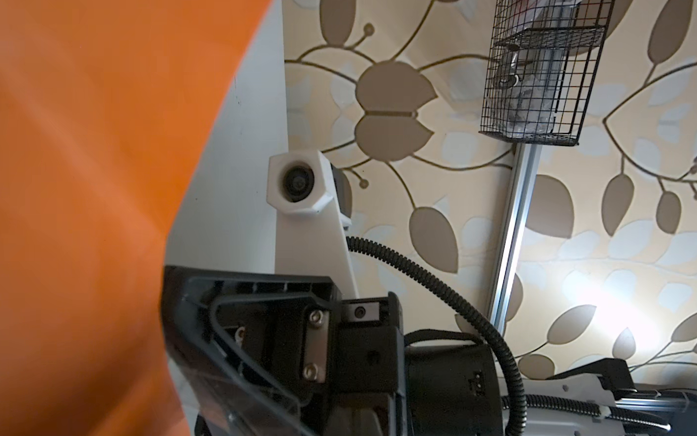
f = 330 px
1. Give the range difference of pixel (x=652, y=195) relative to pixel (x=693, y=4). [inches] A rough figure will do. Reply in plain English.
Seen from the camera, pixel (x=652, y=195) lies further off than pixel (x=693, y=4) by about 3 in.
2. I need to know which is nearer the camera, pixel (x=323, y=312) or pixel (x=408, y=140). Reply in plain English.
Between pixel (x=323, y=312) and pixel (x=408, y=140), the one more in the foreground is pixel (x=323, y=312).
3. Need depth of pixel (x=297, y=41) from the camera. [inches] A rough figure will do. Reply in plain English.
The camera's distance to pixel (x=297, y=41) comes out to 21 in.
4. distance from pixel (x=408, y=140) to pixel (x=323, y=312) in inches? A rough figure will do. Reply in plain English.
Pixel (x=408, y=140) and pixel (x=323, y=312) sit about 19 in from each other.
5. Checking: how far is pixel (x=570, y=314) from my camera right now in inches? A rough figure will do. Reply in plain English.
The distance from the camera to pixel (x=570, y=314) is 26 in.
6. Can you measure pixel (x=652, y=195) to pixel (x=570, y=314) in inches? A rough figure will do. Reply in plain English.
In the real scene, pixel (x=652, y=195) and pixel (x=570, y=314) are separated by 10 in, point to point.
